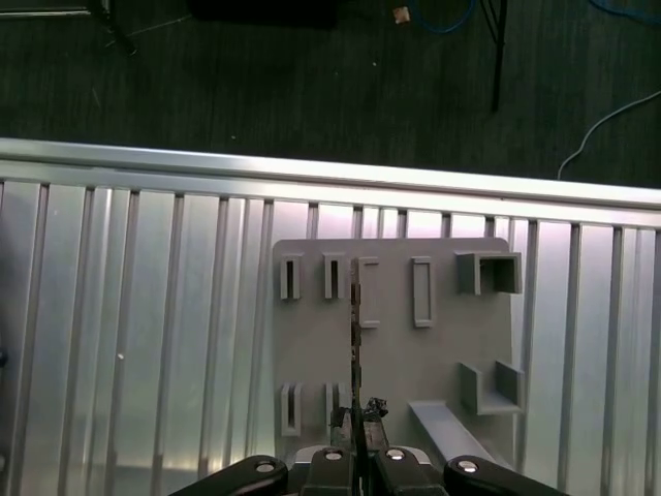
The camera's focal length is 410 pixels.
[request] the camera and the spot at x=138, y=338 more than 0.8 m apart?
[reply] No
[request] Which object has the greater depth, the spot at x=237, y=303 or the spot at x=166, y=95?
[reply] The spot at x=166, y=95
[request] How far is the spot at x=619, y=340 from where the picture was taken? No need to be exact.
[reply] 0.37 m
